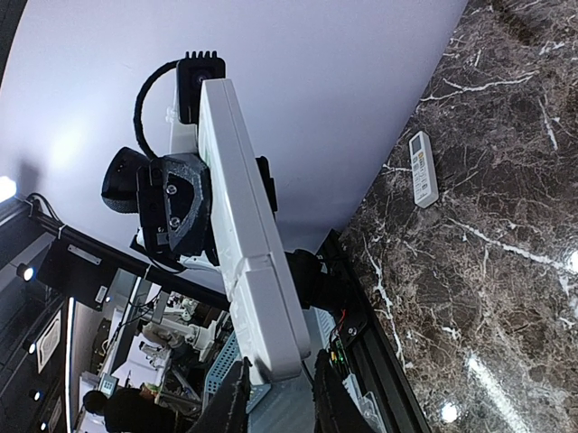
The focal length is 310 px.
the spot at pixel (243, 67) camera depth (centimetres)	55.6
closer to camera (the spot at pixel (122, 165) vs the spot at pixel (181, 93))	spot at pixel (181, 93)
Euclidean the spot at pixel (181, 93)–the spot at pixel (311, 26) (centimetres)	46.2
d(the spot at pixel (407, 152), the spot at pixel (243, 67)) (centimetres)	35.7
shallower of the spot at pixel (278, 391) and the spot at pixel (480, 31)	spot at pixel (480, 31)
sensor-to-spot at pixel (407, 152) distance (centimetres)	54.1
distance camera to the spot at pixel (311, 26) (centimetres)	53.2
